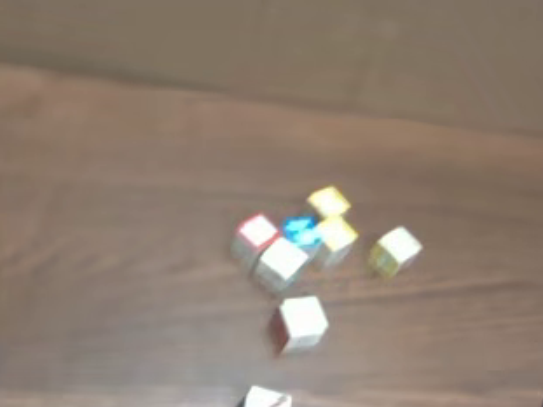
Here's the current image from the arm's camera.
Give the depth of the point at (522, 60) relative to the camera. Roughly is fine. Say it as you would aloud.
seventy-one centimetres
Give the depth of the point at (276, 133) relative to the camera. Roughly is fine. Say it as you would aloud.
sixty-five centimetres
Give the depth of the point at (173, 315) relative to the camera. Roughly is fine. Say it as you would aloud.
forty-five centimetres
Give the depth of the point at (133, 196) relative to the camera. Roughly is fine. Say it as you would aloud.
fifty-three centimetres
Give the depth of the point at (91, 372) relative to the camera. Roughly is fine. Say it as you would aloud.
forty centimetres
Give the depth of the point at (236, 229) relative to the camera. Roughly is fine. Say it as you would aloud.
fifty-three centimetres
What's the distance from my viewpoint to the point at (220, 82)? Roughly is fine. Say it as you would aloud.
sixty-seven centimetres
